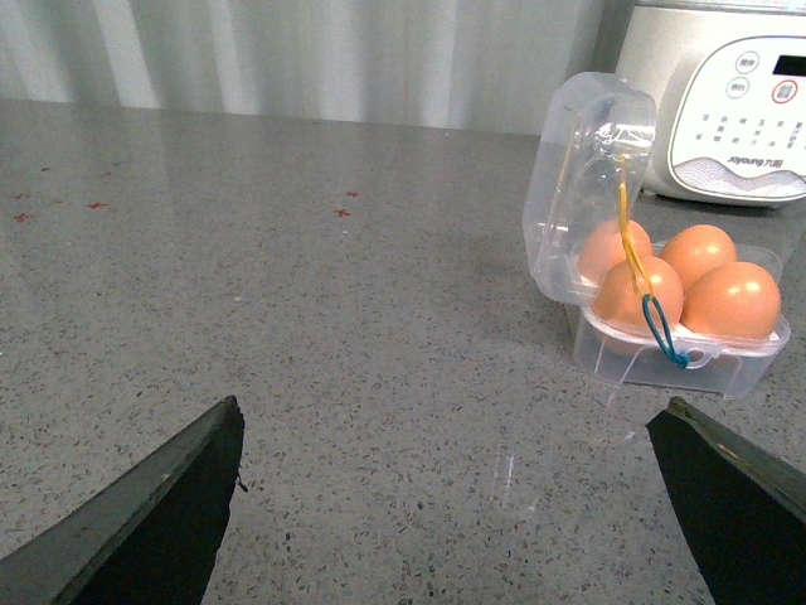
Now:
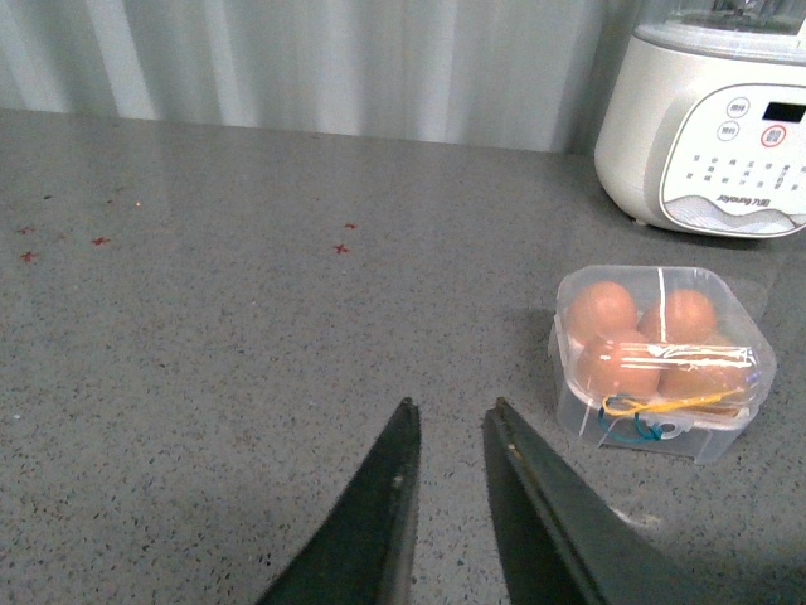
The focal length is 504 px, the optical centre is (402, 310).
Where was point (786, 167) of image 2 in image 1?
[798, 124]
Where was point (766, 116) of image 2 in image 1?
[776, 71]
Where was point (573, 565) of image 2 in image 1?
on the gripper
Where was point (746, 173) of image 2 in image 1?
[757, 132]
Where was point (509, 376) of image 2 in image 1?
[519, 321]
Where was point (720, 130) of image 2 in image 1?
[730, 87]
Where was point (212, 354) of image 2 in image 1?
[207, 301]
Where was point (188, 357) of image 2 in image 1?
[182, 303]
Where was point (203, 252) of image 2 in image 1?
[201, 215]
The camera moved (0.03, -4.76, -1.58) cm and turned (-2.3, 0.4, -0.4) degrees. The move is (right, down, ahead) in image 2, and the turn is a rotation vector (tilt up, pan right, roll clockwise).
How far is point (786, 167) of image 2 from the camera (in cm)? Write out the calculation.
In image 1: (798, 124)
Lens distortion: small
With the camera's turn undone = (798, 124) rotated by (2.3, -0.4, 0.4) degrees = (800, 105)
Parallax in y = 105 - 167 = -62 px
Pixels from centre = 105 - 310 = -205 px
Depth = (focal length * move down - pixels from centre * move ahead) / parallax = (504 * (-4.76) - (-205) * (-1.58)) / (-62) = (-2399.04 - 323.9) / (-62) = -2722.94 / (-62) = 43.9 cm
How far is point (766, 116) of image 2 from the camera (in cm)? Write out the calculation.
In image 1: (776, 71)
Lens distortion: small
With the camera's turn undone = (776, 71) rotated by (2.3, -0.4, 0.4) degrees = (780, 50)
Parallax in y = 50 - 116 = -66 px
Pixels from centre = 50 - 310 = -260 px
Depth = (focal length * move down - pixels from centre * move ahead) / parallax = (504 * (-4.76) - (-260) * (-1.58)) / (-66) = (-2399.04 - 410.8) / (-66) = -2809.84 / (-66) = 42.6 cm
